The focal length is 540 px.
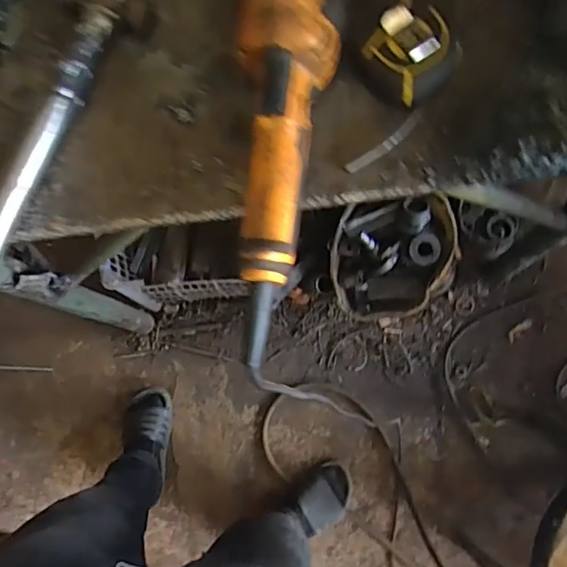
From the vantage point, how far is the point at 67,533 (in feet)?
1.972

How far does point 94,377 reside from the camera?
1.257 metres

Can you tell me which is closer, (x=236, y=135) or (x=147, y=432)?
(x=236, y=135)

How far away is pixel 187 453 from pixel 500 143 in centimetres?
105.6

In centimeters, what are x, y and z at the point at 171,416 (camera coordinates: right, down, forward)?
(-25.0, 30.1, 121.5)

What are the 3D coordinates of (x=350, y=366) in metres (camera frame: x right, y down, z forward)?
(0.152, 0.187, 1.205)

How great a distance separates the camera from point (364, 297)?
1103 mm

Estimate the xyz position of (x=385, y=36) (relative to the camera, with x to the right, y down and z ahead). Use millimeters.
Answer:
(63, -151, 340)

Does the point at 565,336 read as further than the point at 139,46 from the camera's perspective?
Yes

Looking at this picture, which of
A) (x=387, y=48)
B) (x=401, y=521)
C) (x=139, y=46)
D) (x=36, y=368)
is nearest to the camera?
(x=387, y=48)

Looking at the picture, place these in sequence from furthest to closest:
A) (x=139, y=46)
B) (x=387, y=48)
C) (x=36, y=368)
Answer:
1. (x=36, y=368)
2. (x=139, y=46)
3. (x=387, y=48)

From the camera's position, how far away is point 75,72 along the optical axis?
1.211 feet

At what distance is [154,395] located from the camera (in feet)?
3.920

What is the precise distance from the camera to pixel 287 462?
1173 millimetres

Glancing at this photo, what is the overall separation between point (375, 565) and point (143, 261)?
82.3 cm

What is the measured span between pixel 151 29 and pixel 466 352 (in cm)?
97.4

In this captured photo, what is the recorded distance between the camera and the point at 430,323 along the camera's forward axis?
3.890ft

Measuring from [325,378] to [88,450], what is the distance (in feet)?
1.852

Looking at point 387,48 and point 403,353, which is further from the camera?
point 403,353

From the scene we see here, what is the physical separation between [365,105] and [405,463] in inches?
37.36

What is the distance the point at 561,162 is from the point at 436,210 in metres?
0.732

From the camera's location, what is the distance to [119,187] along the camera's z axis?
37.1 centimetres

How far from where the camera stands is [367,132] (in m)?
0.359
